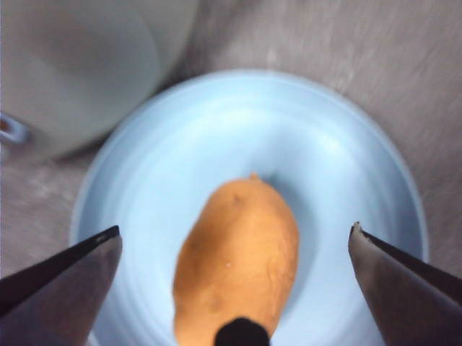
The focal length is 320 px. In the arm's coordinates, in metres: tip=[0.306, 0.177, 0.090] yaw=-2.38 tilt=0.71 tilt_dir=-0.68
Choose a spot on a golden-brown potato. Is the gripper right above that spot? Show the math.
Golden-brown potato: pixel (239, 262)
Going straight down, the gripper lands at: (240, 240)
Gap right in the picture ~ 0.000 m
Gap up in the picture ~ -0.009 m
Picture right, in the arm's axes = (cos(yaw), sin(yaw)) = (cos(-2.38), sin(-2.38)) = (-0.724, -0.690)
Picture up, in the arm's axes = (-sin(yaw), cos(yaw)) = (0.690, -0.724)
Move = gap right * picture right + gap up * picture up = 0.000 * (-0.724, -0.690) + (-0.009) * (0.690, -0.724) = (-0.006, 0.007) m
New position = tip + move = (0.306, 0.177) + (-0.006, 0.007) = (0.300, 0.184) m
Length of the move = sqrt((-0.006)**2 + 0.007**2) = 0.009 m
Lined up (within 0.02 m)? 0.009 < 0.02, so yes
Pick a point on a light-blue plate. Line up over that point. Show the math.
Light-blue plate: pixel (339, 159)
Going straight down, the gripper lands at: (240, 240)
Gap right in the picture ~ 0.059 m
Gap up in the picture ~ 0.057 m
Picture right, in the arm's axes = (cos(yaw), sin(yaw)) = (cos(-2.38), sin(-2.38)) = (-0.724, -0.690)
Picture up, in the arm's axes = (-sin(yaw), cos(yaw)) = (0.690, -0.724)
Move = gap right * picture right + gap up * picture up = 0.059 * (-0.724, -0.690) + 0.057 * (0.690, -0.724) = (-0.003, -0.082) m
New position = tip + move = (0.306, 0.177) + (-0.003, -0.082) = (0.303, 0.095) m
Length of the move = sqrt((-0.003)**2 + (-0.082)**2) = 0.082 m
Already lined up (within 0.02 m)? 0.082 >= 0.02, so no
